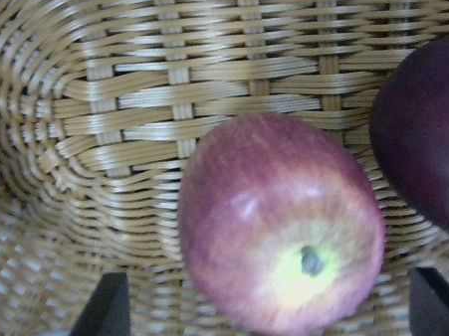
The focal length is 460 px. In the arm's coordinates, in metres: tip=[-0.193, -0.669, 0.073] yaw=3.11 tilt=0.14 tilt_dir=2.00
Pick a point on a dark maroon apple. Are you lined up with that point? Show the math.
Dark maroon apple: at (282, 225)
Going straight down, the gripper lands at: (266, 279)
Error right in the picture ≈ 0.004 m
Error up in the picture ≈ 0.024 m
Picture right, in the arm's axes = (cos(yaw), sin(yaw)) = (cos(3.11), sin(3.11)) = (-1.000, 0.032)
Picture up, in the arm's axes = (-sin(yaw), cos(yaw)) = (-0.032, -1.000)
Move = error right × picture right + error up × picture up = 0.004 × (-1.000, 0.032) + 0.024 × (-0.032, -1.000) = (-0.005, -0.024) m
Goal = tip + move = (-0.193, -0.669) + (-0.005, -0.024) = (-0.198, -0.693) m
Length of the move = √((-0.005)² + (-0.024)²) = 0.025 m
Lined up (within 0.02 m)? 0.025 ≥ 0.02, so no
